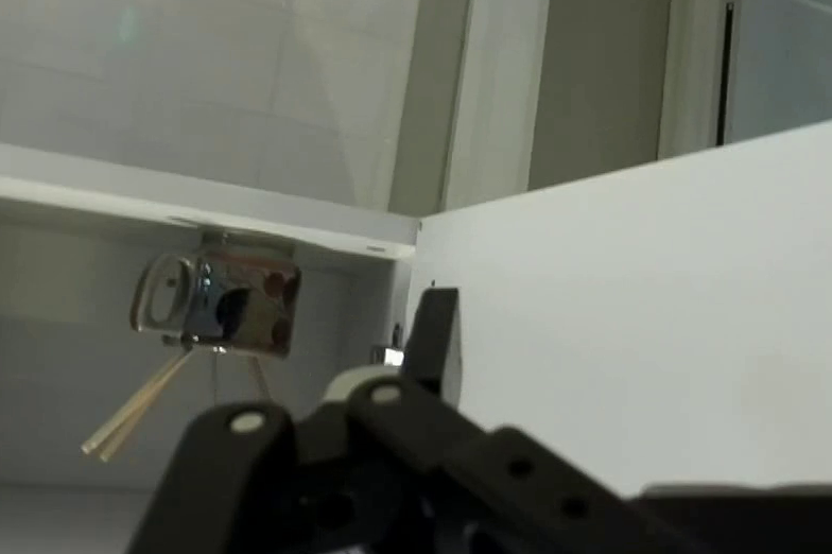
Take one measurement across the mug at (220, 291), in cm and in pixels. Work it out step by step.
True span ≈ 9.7 cm
Endpoints: (140, 278), (294, 304)
Span in pixels = sqrt((294 - 140)^2 + (304 - 278)^2) = 156 px
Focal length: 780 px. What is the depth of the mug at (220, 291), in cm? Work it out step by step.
Depth = focal length * true span / span in pixels = 780 * 9.7 / 156 = 48.5 cm
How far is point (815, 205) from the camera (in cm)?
23.9
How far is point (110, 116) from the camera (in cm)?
72.6
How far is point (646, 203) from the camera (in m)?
0.311
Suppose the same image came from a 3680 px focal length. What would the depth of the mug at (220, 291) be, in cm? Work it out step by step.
Depth = focal length * true span / span in pixels = 3680 * 9.7 / 156 = 228.8 cm
